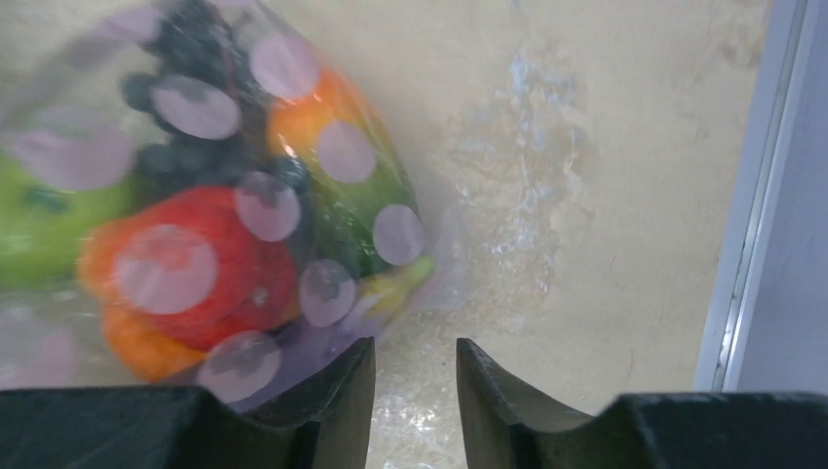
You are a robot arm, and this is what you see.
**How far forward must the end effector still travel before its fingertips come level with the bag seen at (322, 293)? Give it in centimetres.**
3.3 cm

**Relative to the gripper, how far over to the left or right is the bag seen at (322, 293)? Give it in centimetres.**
left by 3.9 cm

